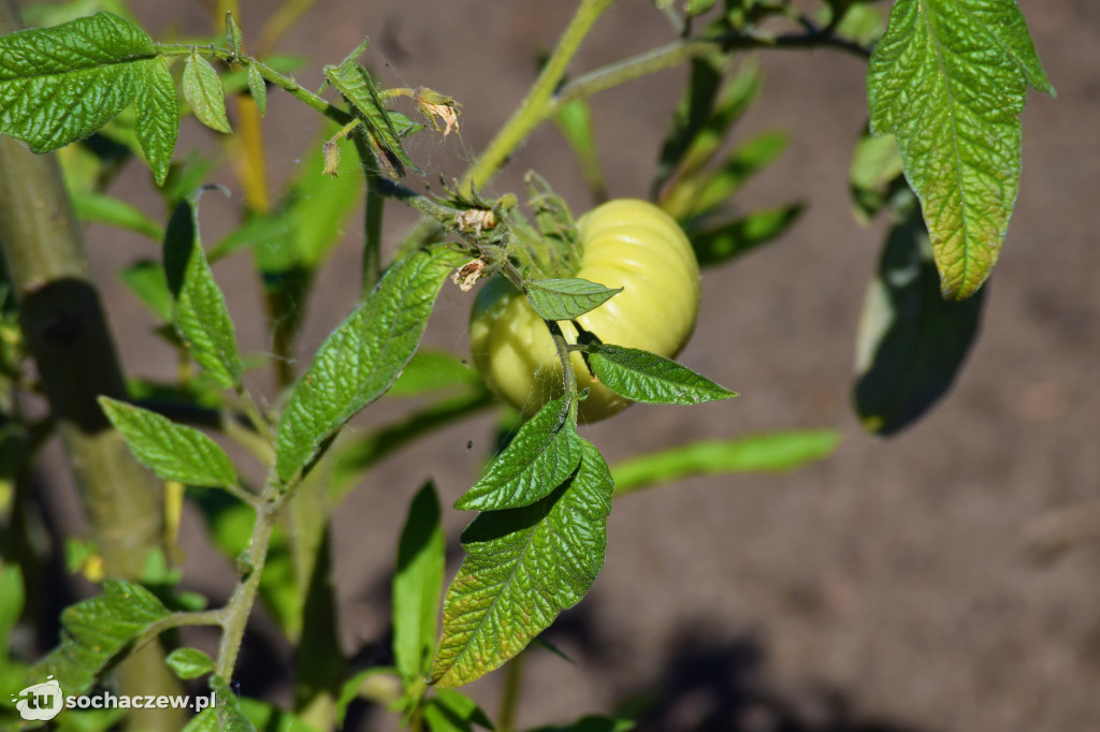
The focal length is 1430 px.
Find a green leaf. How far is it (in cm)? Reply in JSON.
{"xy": [522, 572], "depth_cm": 33.4}
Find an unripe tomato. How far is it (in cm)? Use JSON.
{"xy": [620, 320], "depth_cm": 38.8}
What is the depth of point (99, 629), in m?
0.37
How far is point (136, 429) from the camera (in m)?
0.39
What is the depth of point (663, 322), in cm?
39.7
